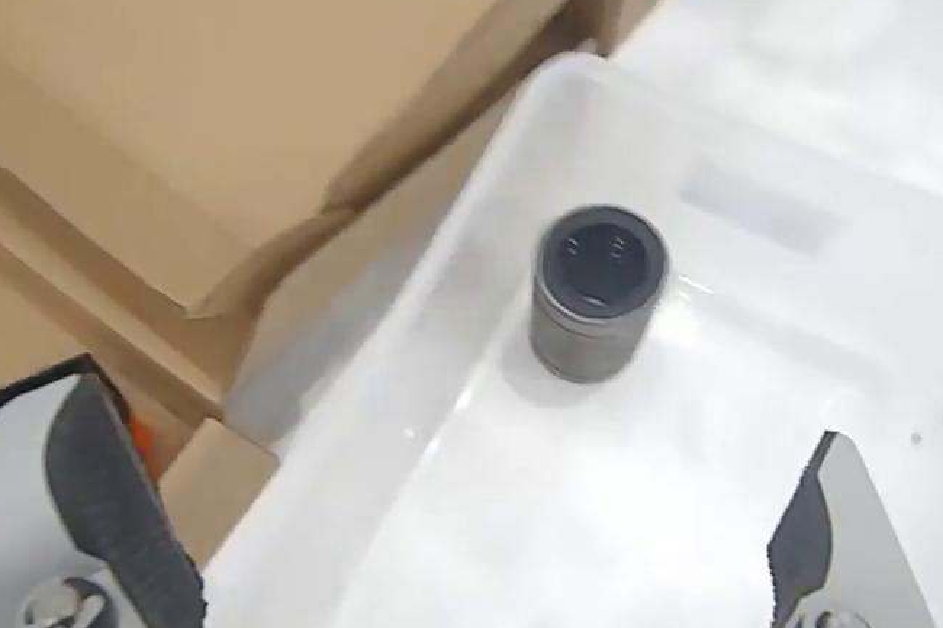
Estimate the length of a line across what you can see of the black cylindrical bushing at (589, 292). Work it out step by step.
Real span ≈ 4.8 cm
Edges: (532, 269), (652, 317)
Apparent span = √((652 − 532)² + (317 − 269)²) = 129 px
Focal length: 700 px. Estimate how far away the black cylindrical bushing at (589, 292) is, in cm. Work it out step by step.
Distance from the camera = focal length × real span ÷ apparent span = 700 × 4.8 ÷ 129 = 26.0 cm
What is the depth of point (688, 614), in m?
0.290
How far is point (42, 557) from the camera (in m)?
0.087
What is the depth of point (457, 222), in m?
0.276
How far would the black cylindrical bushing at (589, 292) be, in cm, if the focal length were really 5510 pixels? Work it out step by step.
Distance from the camera = focal length × real span ÷ apparent span = 5510 × 4.8 ÷ 129 = 205.0 cm
